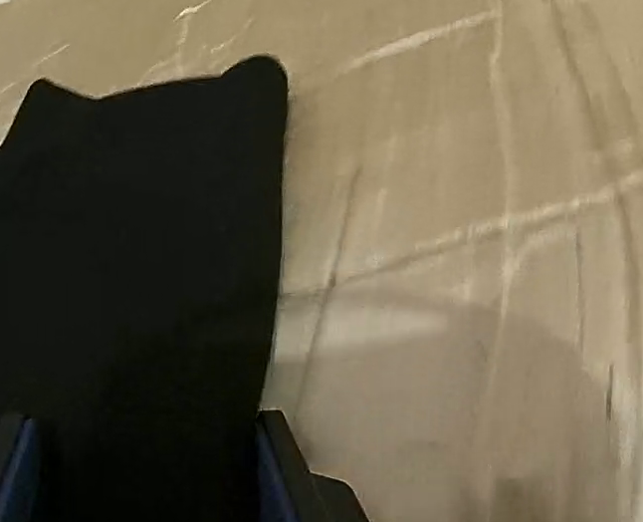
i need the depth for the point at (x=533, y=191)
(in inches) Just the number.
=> 4.9
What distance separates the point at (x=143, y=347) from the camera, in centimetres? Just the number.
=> 13.6
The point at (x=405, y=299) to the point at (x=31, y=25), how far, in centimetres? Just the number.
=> 34.2
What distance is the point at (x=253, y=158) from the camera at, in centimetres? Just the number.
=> 16.1
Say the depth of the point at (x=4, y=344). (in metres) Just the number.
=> 0.149
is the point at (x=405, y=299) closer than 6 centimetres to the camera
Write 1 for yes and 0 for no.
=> 0
